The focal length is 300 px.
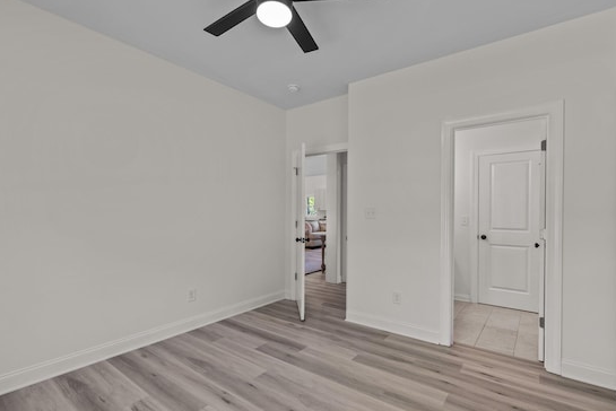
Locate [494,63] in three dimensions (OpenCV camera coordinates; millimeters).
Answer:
(1595, -1203, 2612)

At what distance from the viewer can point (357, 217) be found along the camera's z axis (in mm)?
3370

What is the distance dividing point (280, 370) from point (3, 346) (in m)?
1.92

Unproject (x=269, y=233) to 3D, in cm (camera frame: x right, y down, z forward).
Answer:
(-52, 39, 412)

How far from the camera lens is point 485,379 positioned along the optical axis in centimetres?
216

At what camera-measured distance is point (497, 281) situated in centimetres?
389

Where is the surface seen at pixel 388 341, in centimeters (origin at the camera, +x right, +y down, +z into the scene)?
(78, 132, 284)

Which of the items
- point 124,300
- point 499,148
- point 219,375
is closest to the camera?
point 219,375

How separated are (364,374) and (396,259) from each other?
120cm

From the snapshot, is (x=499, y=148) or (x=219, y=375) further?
(x=499, y=148)

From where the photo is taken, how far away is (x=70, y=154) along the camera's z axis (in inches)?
94.7

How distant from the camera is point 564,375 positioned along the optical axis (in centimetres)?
219

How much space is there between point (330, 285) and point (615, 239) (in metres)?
3.67

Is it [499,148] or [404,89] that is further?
[499,148]

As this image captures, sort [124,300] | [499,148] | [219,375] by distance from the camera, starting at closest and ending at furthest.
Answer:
[219,375], [124,300], [499,148]

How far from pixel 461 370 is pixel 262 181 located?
2979 millimetres

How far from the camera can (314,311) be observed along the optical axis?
3748mm

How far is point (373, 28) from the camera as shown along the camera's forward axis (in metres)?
2.44

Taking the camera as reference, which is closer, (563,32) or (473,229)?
(563,32)

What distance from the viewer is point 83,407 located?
189 cm

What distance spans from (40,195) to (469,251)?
4.67m

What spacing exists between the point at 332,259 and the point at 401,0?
3.97 m

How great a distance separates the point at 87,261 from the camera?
8.07 ft
